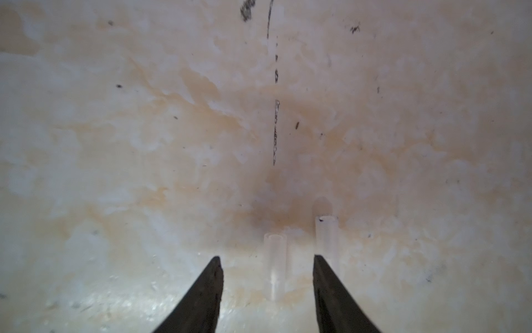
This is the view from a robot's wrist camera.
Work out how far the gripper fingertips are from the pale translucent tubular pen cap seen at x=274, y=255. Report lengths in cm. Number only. 3.7
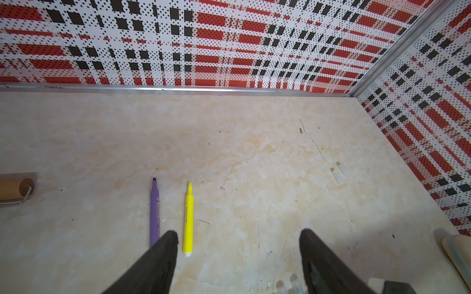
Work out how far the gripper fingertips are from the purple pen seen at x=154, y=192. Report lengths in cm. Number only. 27.3
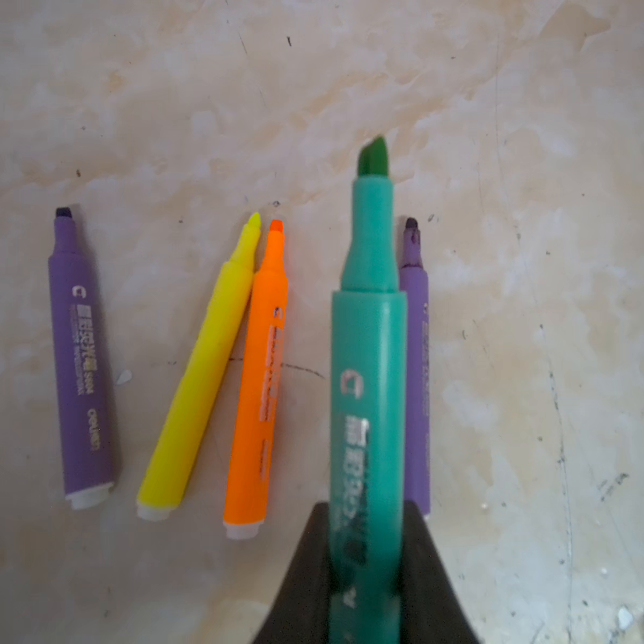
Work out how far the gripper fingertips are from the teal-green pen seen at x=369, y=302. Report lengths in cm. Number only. 6.1
